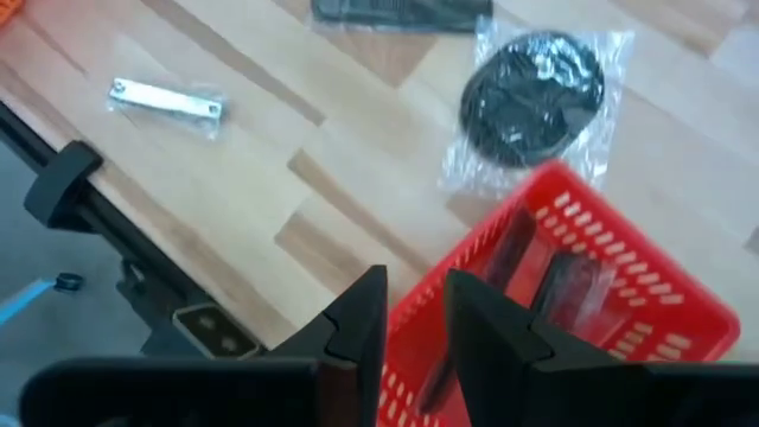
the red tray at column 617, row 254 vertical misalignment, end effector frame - down 3.1cm
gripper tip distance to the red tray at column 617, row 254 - 13.8cm
